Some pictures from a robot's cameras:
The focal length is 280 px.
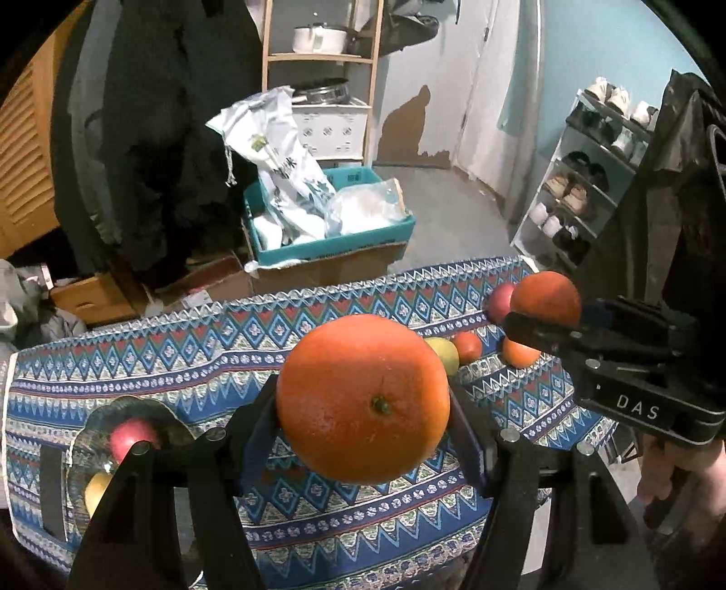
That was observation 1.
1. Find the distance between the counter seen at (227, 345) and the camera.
0.315 m
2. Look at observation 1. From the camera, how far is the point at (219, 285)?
0.672 m
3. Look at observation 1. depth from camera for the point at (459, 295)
0.452 m
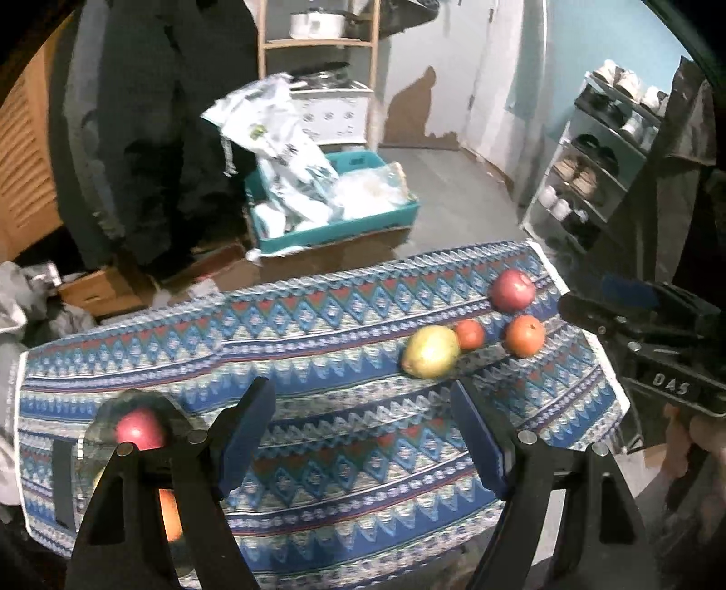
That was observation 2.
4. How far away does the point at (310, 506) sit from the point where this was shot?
0.232 m
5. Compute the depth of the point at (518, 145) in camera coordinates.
1.272 m
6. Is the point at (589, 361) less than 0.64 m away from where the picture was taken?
yes
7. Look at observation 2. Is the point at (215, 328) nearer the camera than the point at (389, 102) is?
yes
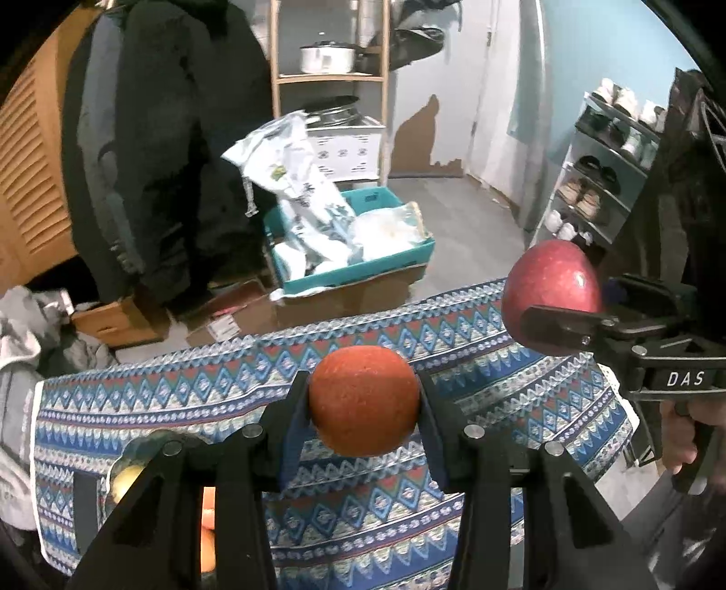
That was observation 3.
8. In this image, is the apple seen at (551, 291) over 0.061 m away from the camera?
yes
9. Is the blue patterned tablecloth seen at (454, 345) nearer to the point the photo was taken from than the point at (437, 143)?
yes
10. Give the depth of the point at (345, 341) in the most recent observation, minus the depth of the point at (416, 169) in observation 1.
-1.251 m
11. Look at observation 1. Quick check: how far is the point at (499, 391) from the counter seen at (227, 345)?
0.379 m
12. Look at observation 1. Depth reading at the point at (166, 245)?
0.490 m
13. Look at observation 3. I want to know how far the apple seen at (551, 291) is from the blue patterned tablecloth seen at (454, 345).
0.322 m
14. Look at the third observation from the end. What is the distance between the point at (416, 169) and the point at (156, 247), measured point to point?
1.629 m
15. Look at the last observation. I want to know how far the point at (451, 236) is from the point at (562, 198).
0.579 m
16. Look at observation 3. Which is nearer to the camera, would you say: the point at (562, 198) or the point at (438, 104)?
the point at (562, 198)
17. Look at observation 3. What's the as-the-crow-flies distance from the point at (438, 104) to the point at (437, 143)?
0.281 m
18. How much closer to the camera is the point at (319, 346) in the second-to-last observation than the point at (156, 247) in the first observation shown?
0.104 m
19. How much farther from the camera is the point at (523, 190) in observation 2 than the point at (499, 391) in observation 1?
0.894 m
